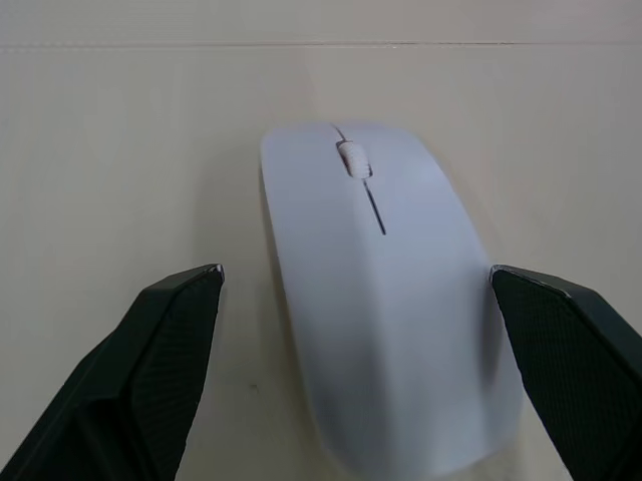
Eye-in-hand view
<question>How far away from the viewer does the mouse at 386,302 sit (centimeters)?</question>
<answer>8.5cm</answer>
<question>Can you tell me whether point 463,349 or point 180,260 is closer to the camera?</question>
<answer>Point 463,349</answer>
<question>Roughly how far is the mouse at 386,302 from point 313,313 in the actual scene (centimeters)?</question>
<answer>1.6cm</answer>
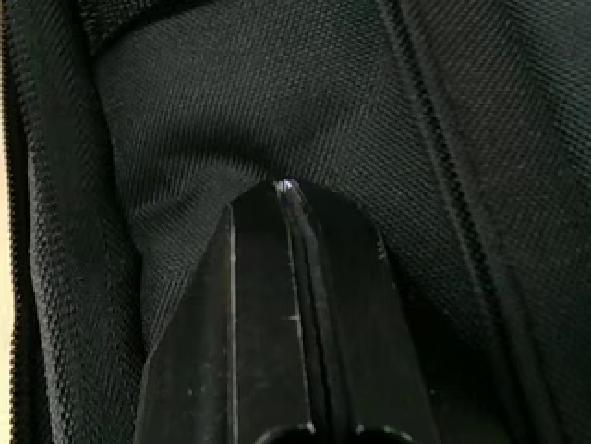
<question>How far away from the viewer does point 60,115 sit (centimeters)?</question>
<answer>10.8cm</answer>
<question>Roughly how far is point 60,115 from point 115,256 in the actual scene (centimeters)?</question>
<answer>2.4cm</answer>
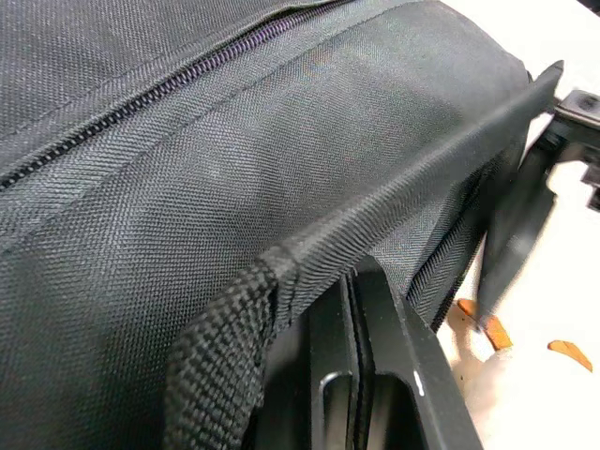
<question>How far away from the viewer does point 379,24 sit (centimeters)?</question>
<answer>14.3cm</answer>
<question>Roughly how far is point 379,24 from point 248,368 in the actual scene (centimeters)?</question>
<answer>13.7cm</answer>
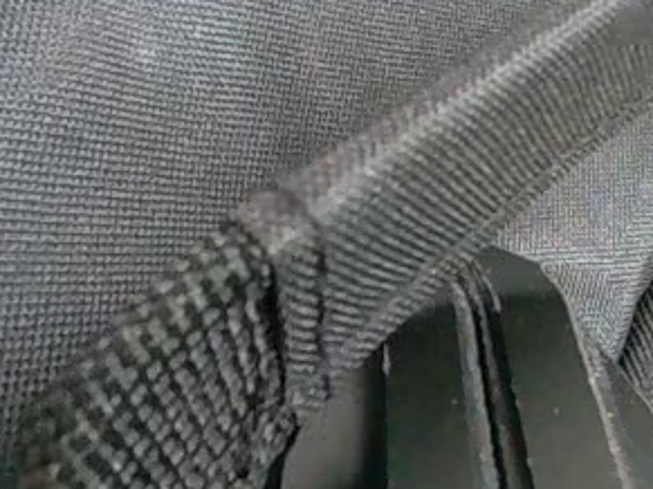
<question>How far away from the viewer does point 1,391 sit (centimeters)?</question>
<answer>7.6cm</answer>
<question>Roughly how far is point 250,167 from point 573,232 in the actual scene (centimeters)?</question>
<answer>4.0cm</answer>
